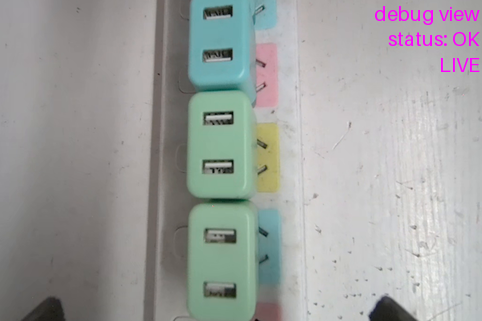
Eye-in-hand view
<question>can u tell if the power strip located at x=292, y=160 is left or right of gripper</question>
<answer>right</answer>
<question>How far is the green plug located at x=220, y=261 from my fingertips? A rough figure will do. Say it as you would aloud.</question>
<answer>twenty-seven millimetres</answer>
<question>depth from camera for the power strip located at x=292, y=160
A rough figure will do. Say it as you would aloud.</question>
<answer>one hundred sixty-four millimetres</answer>
